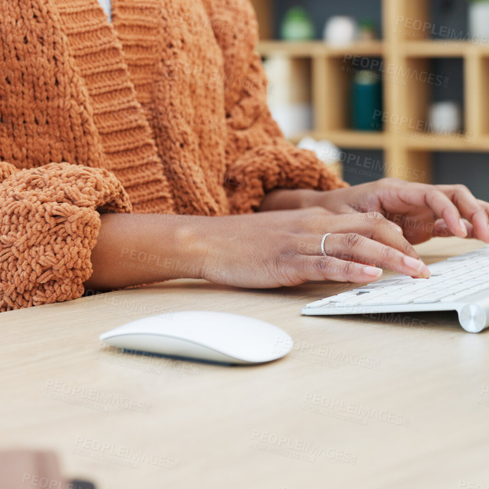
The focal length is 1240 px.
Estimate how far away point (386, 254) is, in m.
0.828
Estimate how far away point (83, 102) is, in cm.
94.9
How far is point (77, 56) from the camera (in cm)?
95.1
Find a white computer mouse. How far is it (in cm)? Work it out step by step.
Location: (204, 336)
Opposite edges: (99, 335), (291, 342)
Span in pixels = √((291 − 99)² + (342 − 335)²) = 192 px
True span ≈ 10.8 cm
Depth = focal length × true span ÷ span in pixels = 1240 × 10.8 ÷ 192 = 69.8 cm
